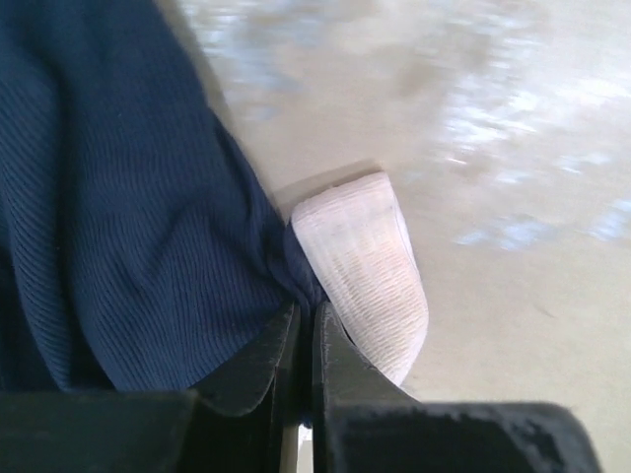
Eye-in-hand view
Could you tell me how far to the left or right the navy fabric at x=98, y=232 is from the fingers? left 7 cm
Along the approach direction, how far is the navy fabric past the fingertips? about 2 cm
